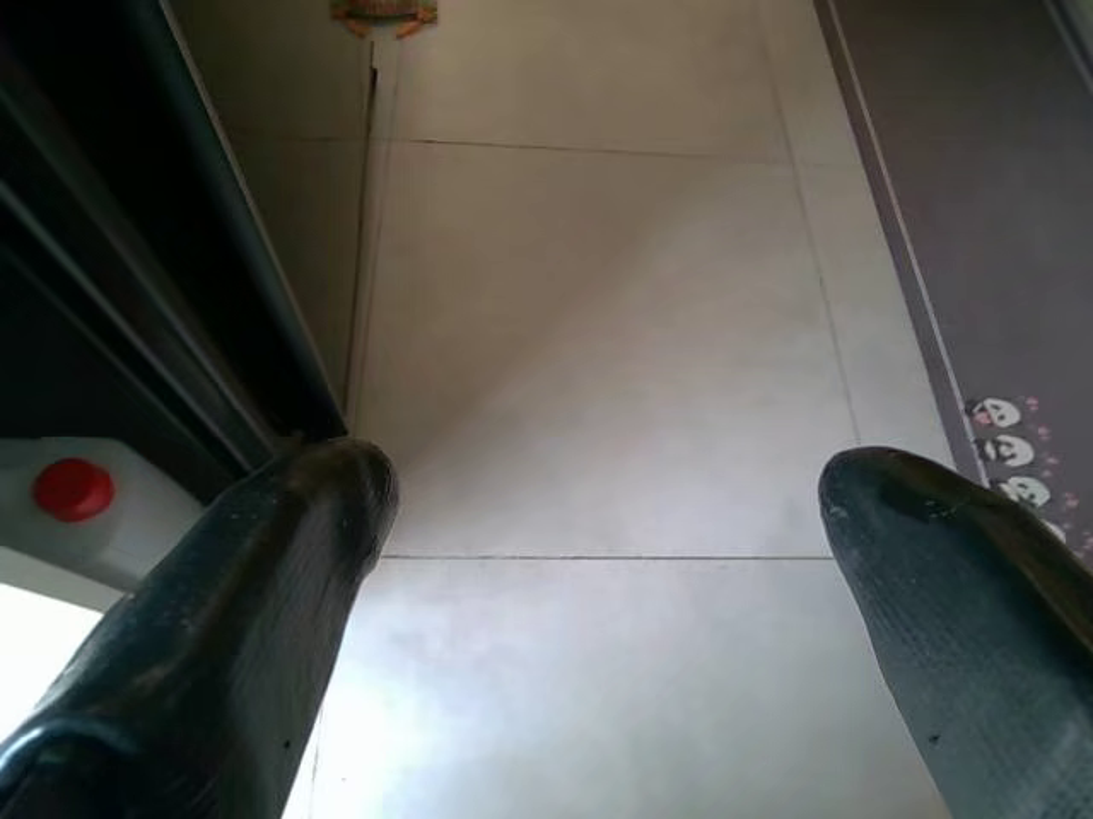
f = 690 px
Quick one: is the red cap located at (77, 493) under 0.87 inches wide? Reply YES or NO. NO
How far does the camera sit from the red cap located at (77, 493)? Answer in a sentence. The estimated depth of the red cap located at (77, 493) from the camera is 17.3 inches.
